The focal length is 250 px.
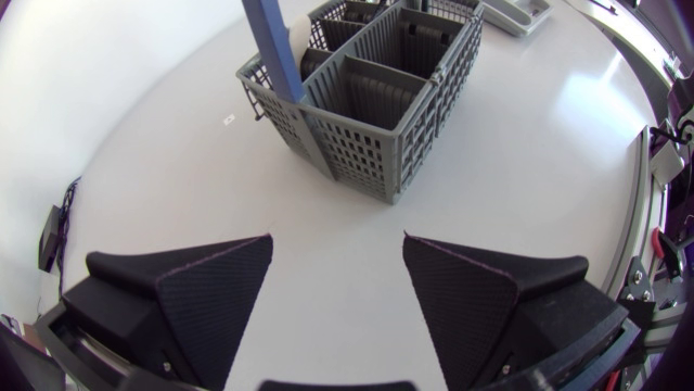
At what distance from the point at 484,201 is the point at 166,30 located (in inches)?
28.78

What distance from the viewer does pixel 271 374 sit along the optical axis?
173 millimetres

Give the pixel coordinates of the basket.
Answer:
[380,120]

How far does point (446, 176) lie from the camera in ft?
0.749

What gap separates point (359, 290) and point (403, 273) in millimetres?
42

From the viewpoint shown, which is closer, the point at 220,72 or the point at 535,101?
the point at 535,101

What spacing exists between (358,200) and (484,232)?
127 millimetres

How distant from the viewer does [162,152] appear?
34.9 centimetres

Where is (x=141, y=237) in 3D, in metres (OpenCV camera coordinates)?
(-0.298, 0.091, 0.280)

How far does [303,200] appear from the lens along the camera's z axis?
0.250 meters

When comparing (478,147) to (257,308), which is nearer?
(257,308)

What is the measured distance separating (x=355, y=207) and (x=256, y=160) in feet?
0.449

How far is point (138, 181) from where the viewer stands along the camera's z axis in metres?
0.336

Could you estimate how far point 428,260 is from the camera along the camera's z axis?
0.265ft

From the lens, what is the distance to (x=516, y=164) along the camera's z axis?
8.45 inches

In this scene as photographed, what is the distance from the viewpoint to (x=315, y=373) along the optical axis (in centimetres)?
16.9

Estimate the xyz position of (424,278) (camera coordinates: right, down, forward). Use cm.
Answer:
(3.3, 3.8, 8.3)

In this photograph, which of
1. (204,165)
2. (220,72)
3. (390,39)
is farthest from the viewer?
(220,72)
